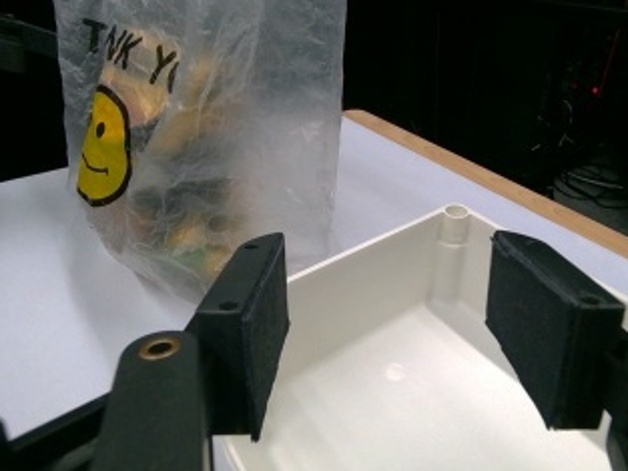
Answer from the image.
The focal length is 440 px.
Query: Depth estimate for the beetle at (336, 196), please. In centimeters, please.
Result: no beetle visible
Query: Which has the larger distance to the camera, the bag at (199, 123) or the spot at pixel (452, 161)?
Result: the spot at pixel (452, 161)
